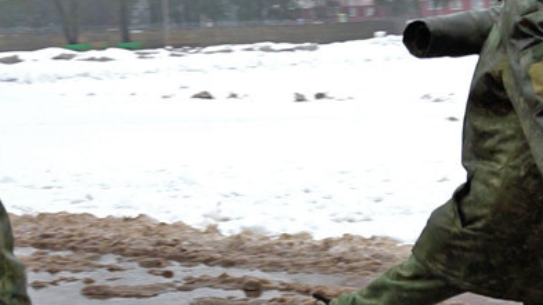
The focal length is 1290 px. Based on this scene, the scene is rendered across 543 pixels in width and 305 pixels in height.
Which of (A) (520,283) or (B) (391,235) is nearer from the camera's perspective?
(A) (520,283)

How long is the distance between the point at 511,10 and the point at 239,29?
71.9m

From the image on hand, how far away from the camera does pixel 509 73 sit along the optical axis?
10.8ft

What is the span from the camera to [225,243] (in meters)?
9.40

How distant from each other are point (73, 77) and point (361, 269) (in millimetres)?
32278

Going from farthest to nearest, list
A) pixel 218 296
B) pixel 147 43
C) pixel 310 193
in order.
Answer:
pixel 147 43, pixel 310 193, pixel 218 296

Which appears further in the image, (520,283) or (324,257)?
(324,257)

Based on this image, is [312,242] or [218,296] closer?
[218,296]

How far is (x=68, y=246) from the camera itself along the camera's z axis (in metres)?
9.67

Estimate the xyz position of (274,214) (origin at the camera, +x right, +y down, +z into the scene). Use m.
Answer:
(0.02, 0.52, 10.88)

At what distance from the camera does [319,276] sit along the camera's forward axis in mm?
8067

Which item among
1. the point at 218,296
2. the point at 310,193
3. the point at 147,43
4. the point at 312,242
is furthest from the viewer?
the point at 147,43

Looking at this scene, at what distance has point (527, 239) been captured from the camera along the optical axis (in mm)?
3397

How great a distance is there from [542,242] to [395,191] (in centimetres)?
840

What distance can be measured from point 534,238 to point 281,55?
141 ft

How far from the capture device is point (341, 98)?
26419 millimetres

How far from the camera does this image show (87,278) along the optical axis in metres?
8.39

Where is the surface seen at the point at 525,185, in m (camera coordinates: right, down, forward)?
(0.67, 0.09, 3.37)

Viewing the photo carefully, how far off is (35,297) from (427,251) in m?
4.67

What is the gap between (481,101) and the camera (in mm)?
3463

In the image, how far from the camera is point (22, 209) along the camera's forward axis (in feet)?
40.1

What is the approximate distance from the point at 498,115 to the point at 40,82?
118 feet

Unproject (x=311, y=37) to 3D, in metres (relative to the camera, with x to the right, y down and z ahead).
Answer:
(2.25, -6.38, 72.09)
